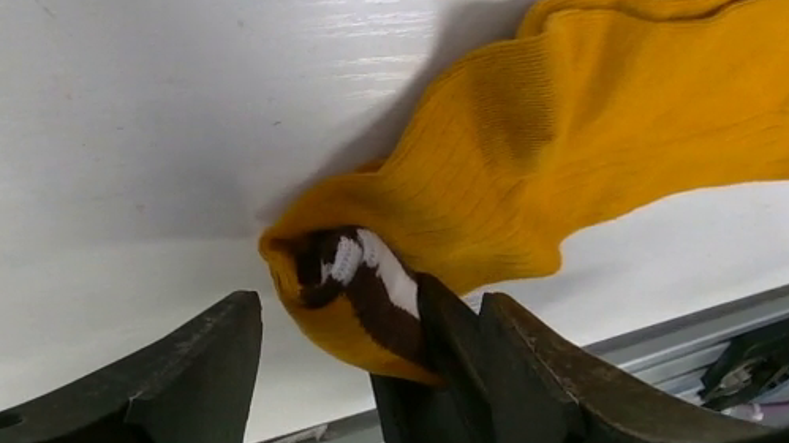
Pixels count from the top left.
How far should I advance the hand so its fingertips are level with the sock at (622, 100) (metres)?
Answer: 0.052 metres
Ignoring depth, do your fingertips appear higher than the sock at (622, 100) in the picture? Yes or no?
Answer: no
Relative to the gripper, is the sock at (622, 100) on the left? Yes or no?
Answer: no
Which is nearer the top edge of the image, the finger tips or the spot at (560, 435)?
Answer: the finger tips
